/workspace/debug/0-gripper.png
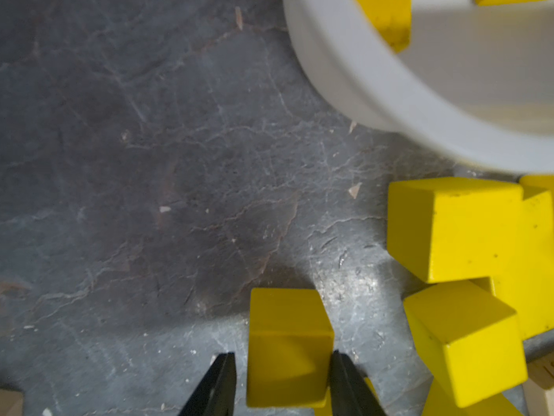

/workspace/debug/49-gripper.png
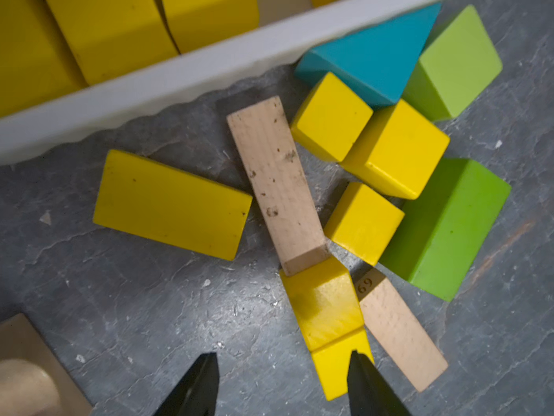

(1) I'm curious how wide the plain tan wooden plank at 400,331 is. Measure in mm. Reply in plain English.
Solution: I'd say 25 mm.
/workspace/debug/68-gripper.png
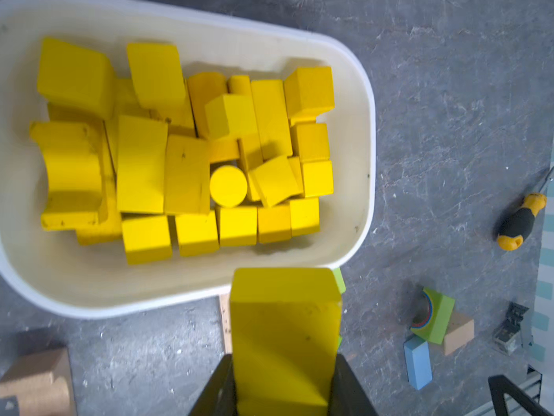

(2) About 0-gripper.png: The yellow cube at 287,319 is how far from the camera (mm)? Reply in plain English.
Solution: The depth is 95 mm.
